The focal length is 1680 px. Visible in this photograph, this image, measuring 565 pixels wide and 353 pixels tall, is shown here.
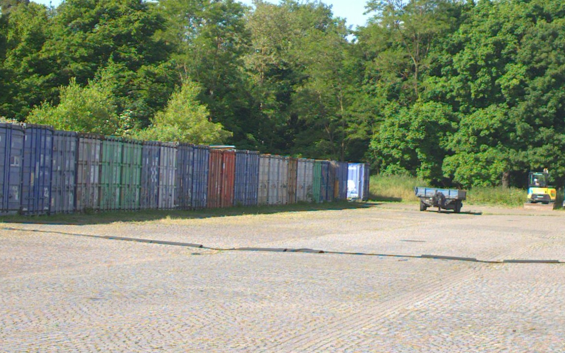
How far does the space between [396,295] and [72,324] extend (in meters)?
8.00

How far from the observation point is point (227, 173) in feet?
228

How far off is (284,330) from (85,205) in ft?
114

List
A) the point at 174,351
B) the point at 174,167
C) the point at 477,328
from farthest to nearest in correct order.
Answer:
1. the point at 174,167
2. the point at 477,328
3. the point at 174,351

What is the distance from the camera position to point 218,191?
6849 centimetres

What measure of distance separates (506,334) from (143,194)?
40.7 metres

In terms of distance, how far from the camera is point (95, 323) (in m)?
16.7

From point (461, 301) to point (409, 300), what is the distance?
0.80 metres

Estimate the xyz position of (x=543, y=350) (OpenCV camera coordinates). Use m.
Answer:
(2.47, 1.64, 15.84)

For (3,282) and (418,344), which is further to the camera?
(3,282)

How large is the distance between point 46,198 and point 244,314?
97.2 ft

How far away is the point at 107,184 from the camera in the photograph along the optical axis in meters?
53.8

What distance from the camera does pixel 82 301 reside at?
1935 cm

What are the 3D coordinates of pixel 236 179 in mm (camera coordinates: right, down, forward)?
(-1947, 107, 71301)

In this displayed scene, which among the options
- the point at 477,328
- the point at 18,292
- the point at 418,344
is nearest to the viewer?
the point at 418,344

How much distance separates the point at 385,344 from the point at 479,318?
12.7ft

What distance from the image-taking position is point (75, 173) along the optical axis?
1989 inches

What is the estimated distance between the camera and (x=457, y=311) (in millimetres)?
21092

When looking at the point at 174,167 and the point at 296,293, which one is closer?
the point at 296,293

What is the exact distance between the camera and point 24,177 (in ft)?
151

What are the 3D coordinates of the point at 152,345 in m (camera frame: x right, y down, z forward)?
(-1.17, 1.52, 15.19)

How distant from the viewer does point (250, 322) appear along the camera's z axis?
1795cm

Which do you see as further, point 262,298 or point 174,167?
point 174,167
